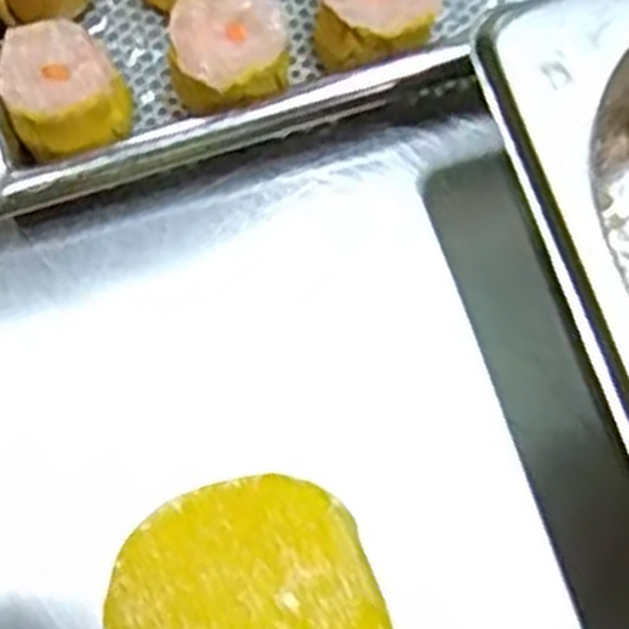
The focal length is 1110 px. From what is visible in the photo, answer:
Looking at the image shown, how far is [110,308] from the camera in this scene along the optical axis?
13.82 inches

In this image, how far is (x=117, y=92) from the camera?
320 millimetres

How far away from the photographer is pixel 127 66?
1.148 ft

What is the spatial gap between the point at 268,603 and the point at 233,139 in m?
0.133

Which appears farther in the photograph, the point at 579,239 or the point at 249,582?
the point at 249,582

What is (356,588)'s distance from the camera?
31.3cm

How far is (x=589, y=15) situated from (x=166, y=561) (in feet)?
0.607

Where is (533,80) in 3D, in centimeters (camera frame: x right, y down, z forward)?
(5.4, -5.8, 27.9)

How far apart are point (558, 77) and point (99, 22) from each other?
15.1 cm

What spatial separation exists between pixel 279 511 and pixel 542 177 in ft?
0.389

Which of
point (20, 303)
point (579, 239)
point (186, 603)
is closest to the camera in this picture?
point (579, 239)

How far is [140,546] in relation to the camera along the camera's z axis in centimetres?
31.3

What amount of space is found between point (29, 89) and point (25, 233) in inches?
1.85

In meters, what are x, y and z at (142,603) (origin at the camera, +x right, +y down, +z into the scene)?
(-0.048, 0.080, 0.308)

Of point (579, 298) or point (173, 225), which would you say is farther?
point (173, 225)

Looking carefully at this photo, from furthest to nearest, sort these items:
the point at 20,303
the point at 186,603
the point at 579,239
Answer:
the point at 20,303 → the point at 186,603 → the point at 579,239

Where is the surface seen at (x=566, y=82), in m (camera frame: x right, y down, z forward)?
(0.063, -0.058, 0.280)

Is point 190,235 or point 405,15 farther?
point 190,235

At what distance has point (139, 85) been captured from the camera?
13.65 inches

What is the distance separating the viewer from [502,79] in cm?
28.0

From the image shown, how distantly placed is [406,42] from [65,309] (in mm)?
133

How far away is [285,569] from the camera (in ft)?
1.026

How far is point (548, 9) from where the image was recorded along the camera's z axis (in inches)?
11.25
